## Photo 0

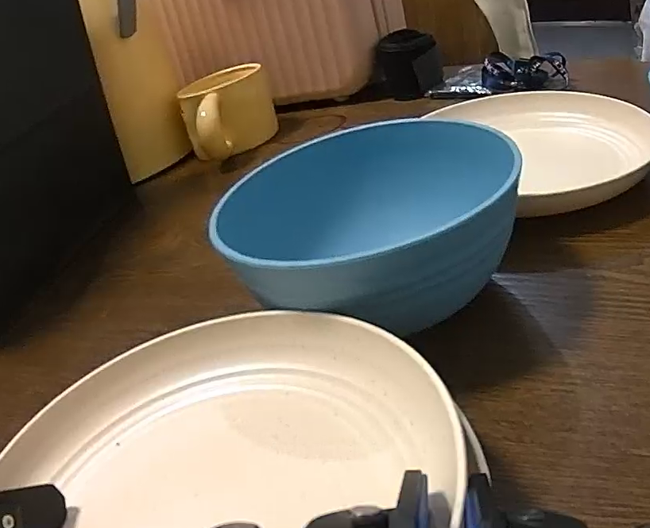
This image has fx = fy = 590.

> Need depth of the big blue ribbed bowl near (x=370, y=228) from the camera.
335 millimetres.
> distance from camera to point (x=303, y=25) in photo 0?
622 millimetres.
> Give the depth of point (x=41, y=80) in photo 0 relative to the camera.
477 millimetres.
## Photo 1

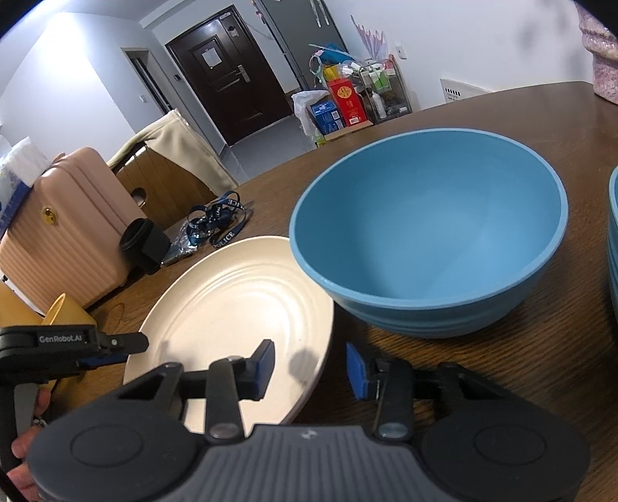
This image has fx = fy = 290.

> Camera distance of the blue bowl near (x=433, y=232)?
190 millimetres.
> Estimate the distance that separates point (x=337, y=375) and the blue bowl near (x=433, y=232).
119 millimetres.
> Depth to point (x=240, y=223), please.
349 millimetres.
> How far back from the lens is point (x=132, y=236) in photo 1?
375 millimetres.
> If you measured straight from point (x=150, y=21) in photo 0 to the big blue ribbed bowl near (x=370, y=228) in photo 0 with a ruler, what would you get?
422 millimetres.
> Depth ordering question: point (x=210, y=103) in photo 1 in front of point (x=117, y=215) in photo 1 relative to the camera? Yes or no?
No.
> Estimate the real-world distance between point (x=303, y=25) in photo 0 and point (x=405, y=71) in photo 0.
127 millimetres.
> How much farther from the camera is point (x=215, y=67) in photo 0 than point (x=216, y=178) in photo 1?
131 millimetres.
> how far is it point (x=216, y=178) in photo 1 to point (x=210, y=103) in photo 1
4324 millimetres.
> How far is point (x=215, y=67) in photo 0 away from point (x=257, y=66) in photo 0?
101 millimetres.
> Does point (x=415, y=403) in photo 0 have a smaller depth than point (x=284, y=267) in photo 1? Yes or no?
Yes.
